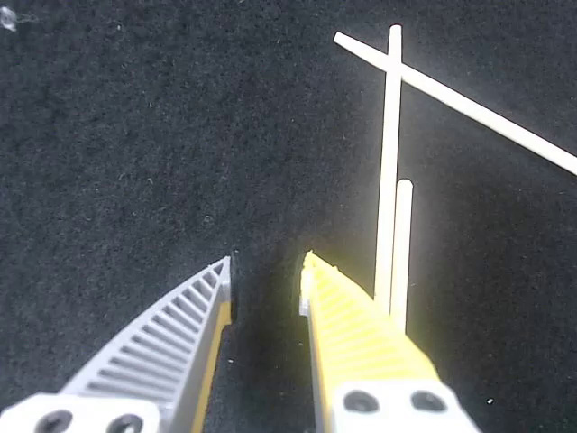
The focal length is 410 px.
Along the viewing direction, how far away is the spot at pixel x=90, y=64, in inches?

6.5

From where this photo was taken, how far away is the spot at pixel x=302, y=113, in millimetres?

164

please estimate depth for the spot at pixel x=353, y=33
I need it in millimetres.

173

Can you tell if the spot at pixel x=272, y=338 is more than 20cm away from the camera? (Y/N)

N

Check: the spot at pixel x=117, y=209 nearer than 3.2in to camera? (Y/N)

N

